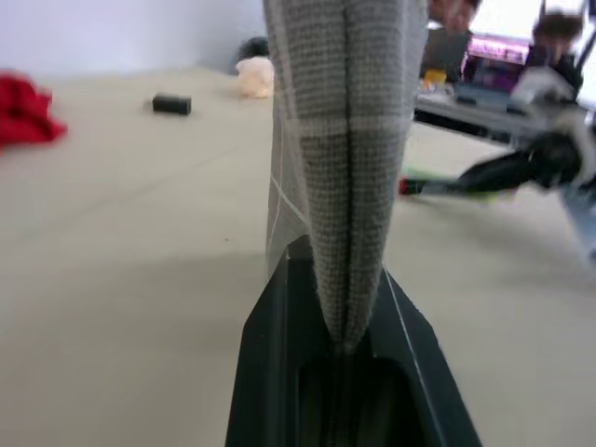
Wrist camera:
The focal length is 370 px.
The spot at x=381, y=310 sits 2.5 inches from the camera.
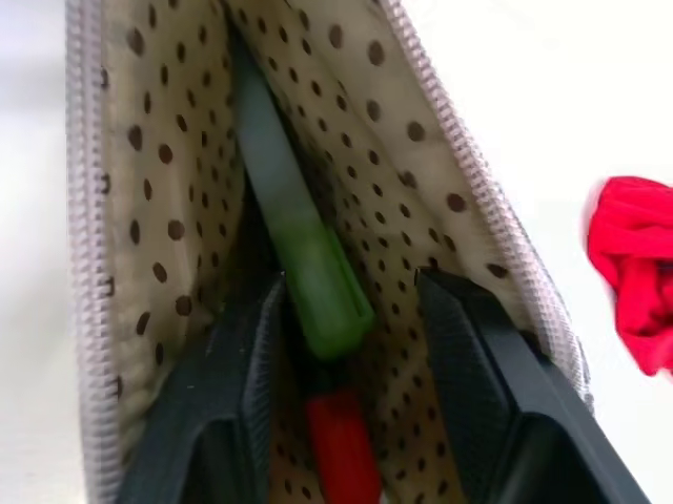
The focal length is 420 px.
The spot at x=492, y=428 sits 2.4 inches from the camera.
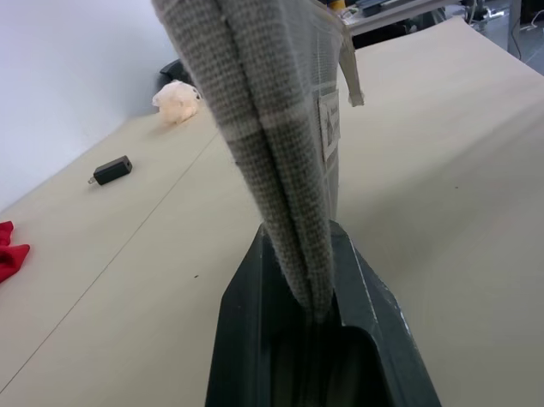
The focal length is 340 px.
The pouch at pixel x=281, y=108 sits 2.3 inches from the camera.
